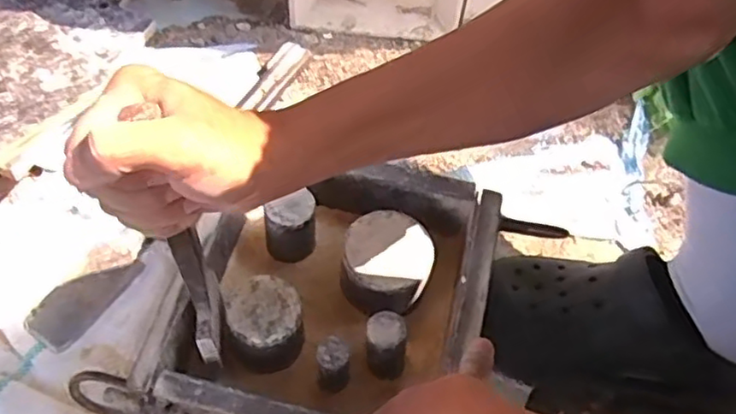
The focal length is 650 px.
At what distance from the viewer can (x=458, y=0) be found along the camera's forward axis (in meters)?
0.754

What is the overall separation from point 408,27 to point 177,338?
479mm

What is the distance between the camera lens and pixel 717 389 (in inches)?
21.90

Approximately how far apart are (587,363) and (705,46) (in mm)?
296

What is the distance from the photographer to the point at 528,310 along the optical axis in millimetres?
546

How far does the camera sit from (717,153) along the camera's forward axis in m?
0.473

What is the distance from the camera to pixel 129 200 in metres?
0.301

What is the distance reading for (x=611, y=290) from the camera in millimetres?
553

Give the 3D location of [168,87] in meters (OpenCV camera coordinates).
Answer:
(-0.090, -0.054, 0.294)

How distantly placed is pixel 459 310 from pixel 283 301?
0.443ft

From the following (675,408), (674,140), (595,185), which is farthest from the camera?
(595,185)

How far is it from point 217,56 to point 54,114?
0.196 meters

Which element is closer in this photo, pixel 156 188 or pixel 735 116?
pixel 156 188

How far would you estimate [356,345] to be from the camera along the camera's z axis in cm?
53.3

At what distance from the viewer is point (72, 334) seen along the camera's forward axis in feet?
1.912

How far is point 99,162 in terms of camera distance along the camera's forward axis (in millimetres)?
266

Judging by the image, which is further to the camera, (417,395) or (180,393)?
(180,393)

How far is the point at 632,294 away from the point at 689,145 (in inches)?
5.27

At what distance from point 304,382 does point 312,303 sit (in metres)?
0.078

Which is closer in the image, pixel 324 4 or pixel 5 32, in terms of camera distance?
pixel 5 32

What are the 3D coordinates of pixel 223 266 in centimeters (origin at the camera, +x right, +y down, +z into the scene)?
(-12.6, 5.2, 56.1)

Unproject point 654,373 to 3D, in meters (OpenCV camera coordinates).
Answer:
(0.248, 0.144, 0.559)

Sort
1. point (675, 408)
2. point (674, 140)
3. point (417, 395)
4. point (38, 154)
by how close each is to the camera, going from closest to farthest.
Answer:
1. point (417, 395)
2. point (674, 140)
3. point (675, 408)
4. point (38, 154)
